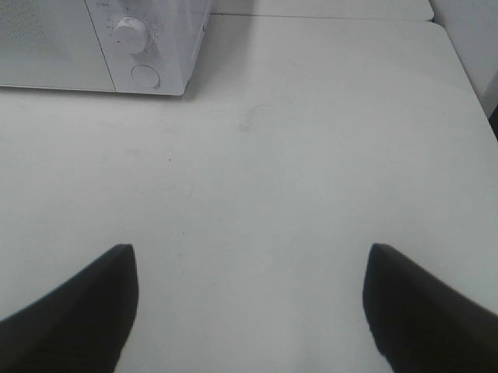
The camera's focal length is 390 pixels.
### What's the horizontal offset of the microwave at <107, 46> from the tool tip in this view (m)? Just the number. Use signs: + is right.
-0.161

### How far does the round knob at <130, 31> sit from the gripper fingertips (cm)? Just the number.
38.7

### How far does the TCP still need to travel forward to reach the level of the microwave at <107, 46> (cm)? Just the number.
39.5

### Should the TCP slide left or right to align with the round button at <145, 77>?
left

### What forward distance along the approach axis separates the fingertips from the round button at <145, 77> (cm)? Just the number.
41.3

